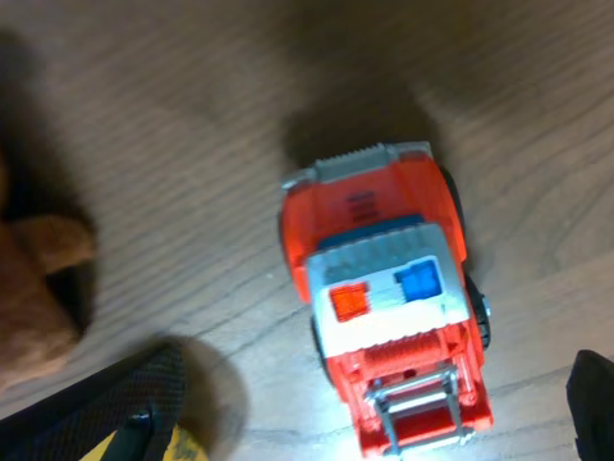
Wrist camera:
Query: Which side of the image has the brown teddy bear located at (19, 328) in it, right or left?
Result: left
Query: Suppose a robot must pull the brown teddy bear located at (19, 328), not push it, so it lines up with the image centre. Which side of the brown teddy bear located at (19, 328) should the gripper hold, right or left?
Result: right
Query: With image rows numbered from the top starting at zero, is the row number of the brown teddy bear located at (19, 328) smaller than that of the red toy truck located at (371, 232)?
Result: no
